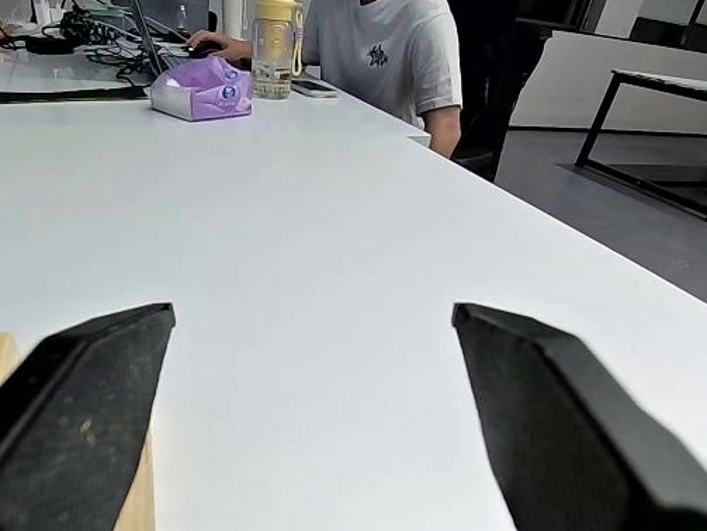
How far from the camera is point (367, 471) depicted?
168 millimetres

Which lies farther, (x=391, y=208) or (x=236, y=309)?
(x=391, y=208)

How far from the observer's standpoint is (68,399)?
59 millimetres

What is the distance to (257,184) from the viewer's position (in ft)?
1.38

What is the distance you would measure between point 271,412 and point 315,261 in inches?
5.47

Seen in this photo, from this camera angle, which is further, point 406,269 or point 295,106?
point 295,106

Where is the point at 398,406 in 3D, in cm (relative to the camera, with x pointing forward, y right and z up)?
(20.0, 2.1, -6.7)

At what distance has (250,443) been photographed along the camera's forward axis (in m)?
0.17

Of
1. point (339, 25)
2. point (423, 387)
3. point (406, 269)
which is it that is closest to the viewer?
point (423, 387)

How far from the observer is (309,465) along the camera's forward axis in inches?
6.53

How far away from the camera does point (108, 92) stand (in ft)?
2.18

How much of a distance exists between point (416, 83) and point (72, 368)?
97.0 cm

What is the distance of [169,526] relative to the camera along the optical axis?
0.14 meters

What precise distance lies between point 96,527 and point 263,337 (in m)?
0.17

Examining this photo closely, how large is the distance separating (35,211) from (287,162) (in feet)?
0.83

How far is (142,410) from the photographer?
0.271 feet

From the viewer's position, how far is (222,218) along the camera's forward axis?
0.35 m

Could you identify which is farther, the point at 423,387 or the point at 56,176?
the point at 56,176

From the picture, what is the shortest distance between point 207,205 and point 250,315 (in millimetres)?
159

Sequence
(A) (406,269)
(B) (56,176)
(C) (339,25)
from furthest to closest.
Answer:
(C) (339,25) → (B) (56,176) → (A) (406,269)

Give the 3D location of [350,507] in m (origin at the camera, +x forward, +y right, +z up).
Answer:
(0.154, -0.001, -0.090)

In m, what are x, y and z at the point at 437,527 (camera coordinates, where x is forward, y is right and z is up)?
(0.153, 0.031, -0.096)

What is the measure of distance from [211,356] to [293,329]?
48mm
